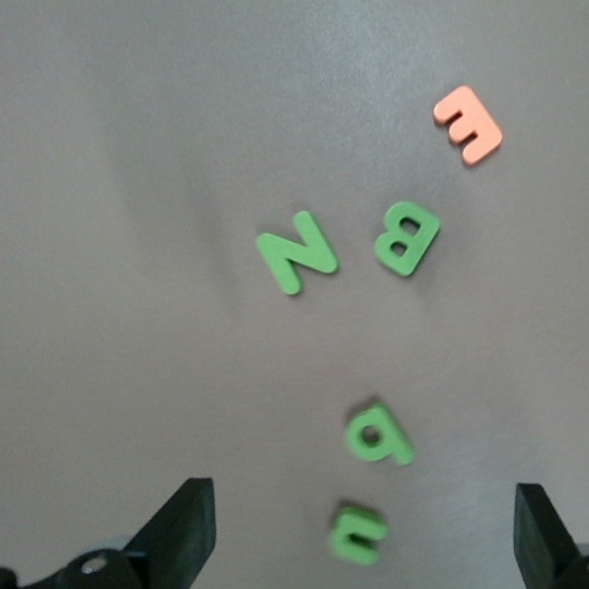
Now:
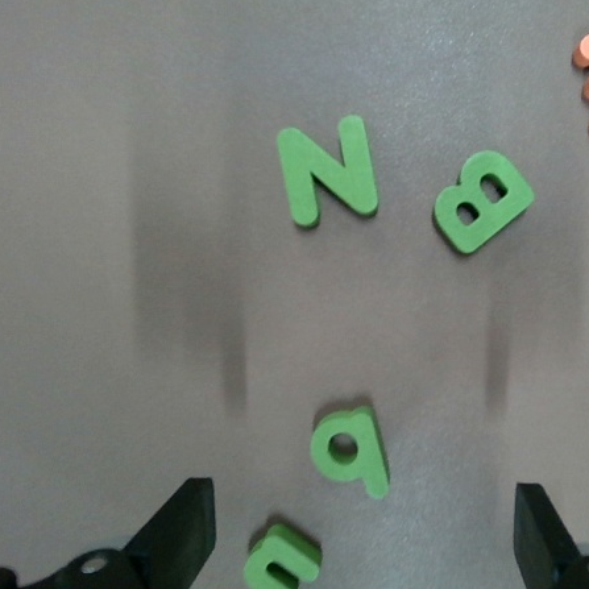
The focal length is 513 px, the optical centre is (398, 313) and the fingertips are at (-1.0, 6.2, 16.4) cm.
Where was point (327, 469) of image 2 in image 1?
[364, 454]
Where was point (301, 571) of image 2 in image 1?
[372, 533]
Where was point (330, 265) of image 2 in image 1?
[319, 314]
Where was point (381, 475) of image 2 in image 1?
[406, 447]
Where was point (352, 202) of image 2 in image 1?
[320, 268]
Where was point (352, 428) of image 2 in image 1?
[373, 421]
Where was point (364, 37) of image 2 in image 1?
[291, 157]
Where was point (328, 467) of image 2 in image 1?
[364, 452]
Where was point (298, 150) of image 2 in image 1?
[272, 246]
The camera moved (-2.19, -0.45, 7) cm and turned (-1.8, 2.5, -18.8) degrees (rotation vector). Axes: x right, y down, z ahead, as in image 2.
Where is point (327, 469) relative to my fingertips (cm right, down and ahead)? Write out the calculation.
In image 1: (364, 454)
Lens distortion: small
Corrected for the turn = (364, 454) rotated by (1.8, -2.5, 18.8) degrees = (301, 416)
Shift in y = 416 − 469 = -53 px
Pixels from centre = 416 − 313 = 103 px
Depth = (focal length × move down − pixels from centre × move ahead) ÷ shift = (513 × (-0.45) − 103 × 7) ÷ (-53) = (-230.85 − 721) ÷ (-53) = -951.85 ÷ (-53) = 18.0 cm
Right of the camera = (x − centre x) × depth ÷ focal length = (327 − 398) × 18.0 ÷ 513 = -2.5 cm
Down from the camera = (y − centre y) × depth ÷ focal length = (469 − 313) × 18.0 ÷ 513 = 5.5 cm
From the fingertips = (right, down, depth) − fingertips = (-2.5, 5.5, 18.0) − (-1.0, 6.2, 16.4) = (-1.5, -0.7, 1.6) cm
Would closing now pinch that exact spot? no
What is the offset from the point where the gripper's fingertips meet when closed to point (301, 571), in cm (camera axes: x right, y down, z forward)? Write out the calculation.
In image 1: (372, 533)
Lens distortion: small
Corrected for the turn = (372, 533) rotated by (1.8, -2.5, 18.8) degrees = (284, 492)
Shift in y = 492 − 571 = -79 px
Pixels from centre = 492 − 313 = 179 px
Depth = (focal length × move down − pixels from centre × move ahead) ÷ shift = (513 × (-0.45) − 179 × 7) ÷ (-79) = (-230.85 − 1253) ÷ (-79) = -1483.85 ÷ (-79) = 18.8 cm
Right of the camera = (x − centre x) × depth ÷ focal length = (301 − 398) × 18.8 ÷ 513 = -3.6 cm
Down from the camera = (y − centre y) × depth ÷ focal length = (571 − 313) × 18.8 ÷ 513 = 9.5 cm
From the fingertips = (right, down, depth) − fingertips = (-3.6, 9.5, 18.8) − (-1.0, 6.2, 16.4) = (-2.6, 3.3, 2.4) cm
Would closing now pinch that exact spot? no
